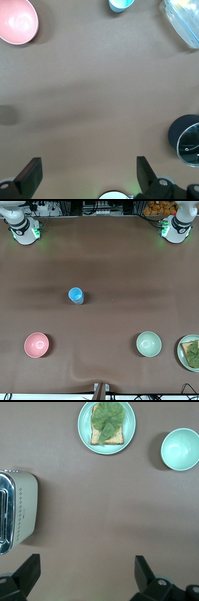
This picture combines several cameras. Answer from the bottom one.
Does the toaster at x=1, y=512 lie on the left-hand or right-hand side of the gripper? left
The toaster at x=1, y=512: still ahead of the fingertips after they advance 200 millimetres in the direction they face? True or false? true
